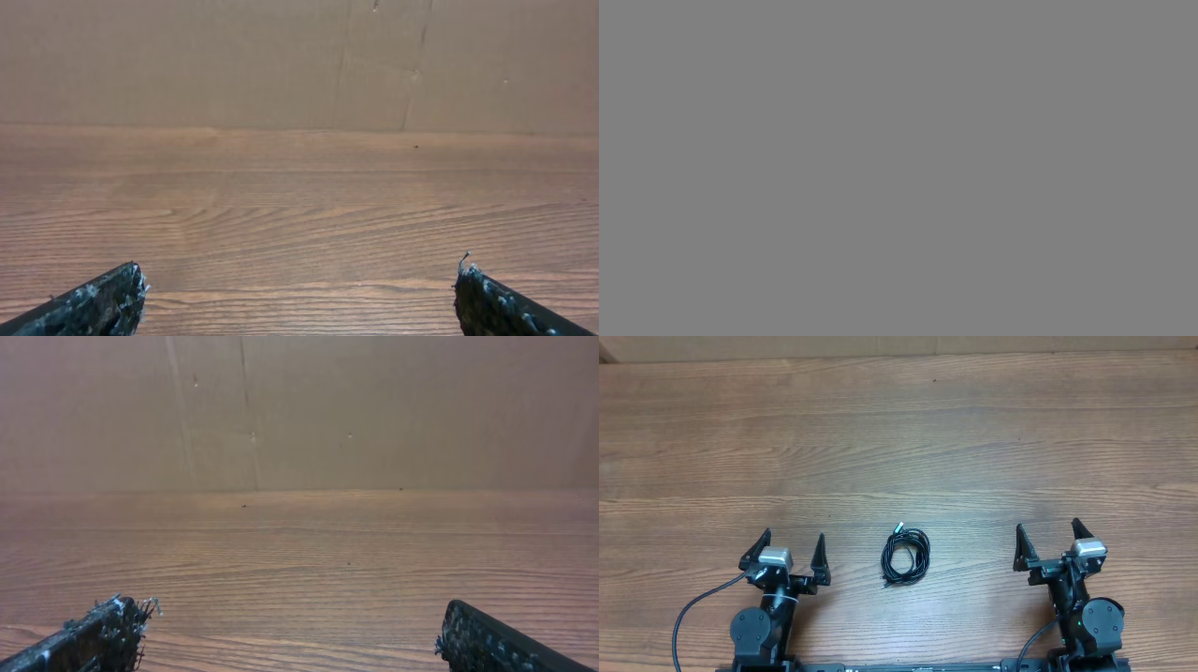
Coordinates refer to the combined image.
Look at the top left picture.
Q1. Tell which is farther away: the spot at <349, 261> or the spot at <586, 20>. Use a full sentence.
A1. Of the spot at <349, 261> and the spot at <586, 20>, the more distant from the viewpoint is the spot at <586, 20>.

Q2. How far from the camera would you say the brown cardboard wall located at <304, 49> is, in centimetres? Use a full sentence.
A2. In this image, the depth of the brown cardboard wall located at <304, 49> is roughly 56.4 centimeters.

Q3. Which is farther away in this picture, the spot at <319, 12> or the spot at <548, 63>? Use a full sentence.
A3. As for the spot at <319, 12> and the spot at <548, 63>, the farther away is the spot at <548, 63>.

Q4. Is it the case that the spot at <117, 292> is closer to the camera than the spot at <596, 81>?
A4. yes

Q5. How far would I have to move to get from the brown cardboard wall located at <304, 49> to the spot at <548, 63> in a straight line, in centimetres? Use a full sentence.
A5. distance from the brown cardboard wall located at <304, 49> to the spot at <548, 63> is roughly 49.0 centimeters

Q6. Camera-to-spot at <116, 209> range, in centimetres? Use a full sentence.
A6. Seen from the camera, the spot at <116, 209> lies at a depth of 38.4 centimeters.

